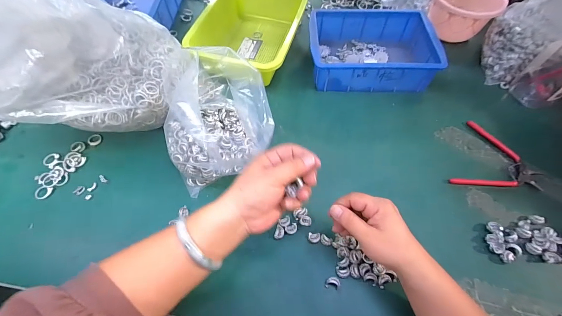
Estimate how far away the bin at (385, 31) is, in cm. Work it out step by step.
Edge pixels: (310, 50), (445, 50)
Real size parallel to the image plane ≈ 27.7 cm
Apparent size = 445 - 310 = 135 px
Focal length ≈ 270 px
Distance from the camera = focal length · real size / apparent size = 270 · 27.7 / 135 = 55.4 cm
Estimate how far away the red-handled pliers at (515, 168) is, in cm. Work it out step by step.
Edge pixels: (448, 181), (535, 181)
Real size parallel to the image plane ≈ 14.8 cm
Apparent size = 535 - 448 = 87 px
Distance from the camera = focal length · real size / apparent size = 270 · 14.8 / 87 = 45.9 cm
